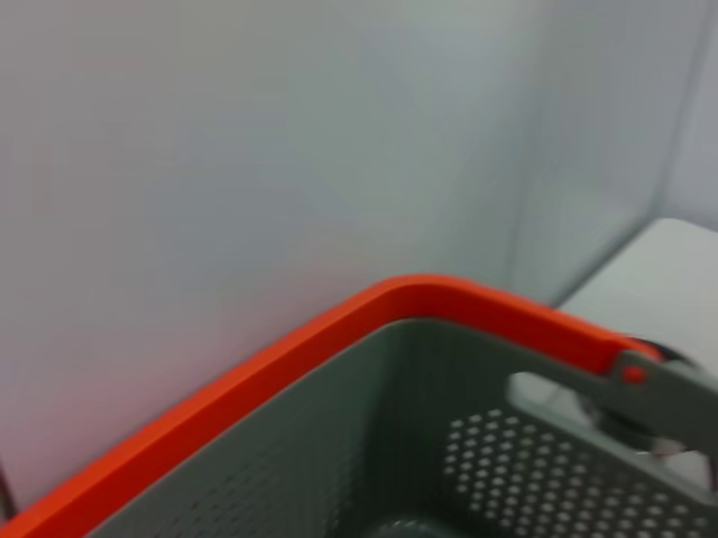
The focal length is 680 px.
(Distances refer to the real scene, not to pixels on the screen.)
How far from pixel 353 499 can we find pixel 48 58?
0.308 meters

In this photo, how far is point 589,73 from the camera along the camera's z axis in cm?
50.7

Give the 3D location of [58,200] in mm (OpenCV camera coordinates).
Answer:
(-96, -24, 227)

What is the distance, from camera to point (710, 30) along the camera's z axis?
0.692 metres

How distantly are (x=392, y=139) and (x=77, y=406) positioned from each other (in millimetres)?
195

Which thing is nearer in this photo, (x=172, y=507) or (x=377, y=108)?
(x=172, y=507)

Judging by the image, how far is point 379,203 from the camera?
0.366 m

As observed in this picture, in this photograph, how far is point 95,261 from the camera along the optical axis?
0.247m

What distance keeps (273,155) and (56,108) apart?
0.318 feet

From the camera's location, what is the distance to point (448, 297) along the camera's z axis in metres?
0.361

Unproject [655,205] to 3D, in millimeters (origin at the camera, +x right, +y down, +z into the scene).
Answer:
(353, -80, 803)

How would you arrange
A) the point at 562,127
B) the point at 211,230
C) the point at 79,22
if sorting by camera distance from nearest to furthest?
the point at 79,22, the point at 211,230, the point at 562,127

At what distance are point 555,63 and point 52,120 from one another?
34.8cm

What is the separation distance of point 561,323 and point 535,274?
0.258 meters

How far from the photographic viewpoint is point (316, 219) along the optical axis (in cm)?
33.1

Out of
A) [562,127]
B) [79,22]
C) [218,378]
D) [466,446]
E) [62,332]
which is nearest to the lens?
[79,22]

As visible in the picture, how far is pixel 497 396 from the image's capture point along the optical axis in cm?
37.8

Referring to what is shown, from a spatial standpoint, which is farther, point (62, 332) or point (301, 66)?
point (301, 66)

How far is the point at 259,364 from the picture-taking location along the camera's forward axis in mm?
301

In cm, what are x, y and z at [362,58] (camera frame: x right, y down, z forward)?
(0.5, -9.8, 31.1)

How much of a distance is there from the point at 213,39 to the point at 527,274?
0.389 meters

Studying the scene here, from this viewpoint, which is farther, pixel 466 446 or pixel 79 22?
pixel 466 446

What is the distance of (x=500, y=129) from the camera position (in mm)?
437
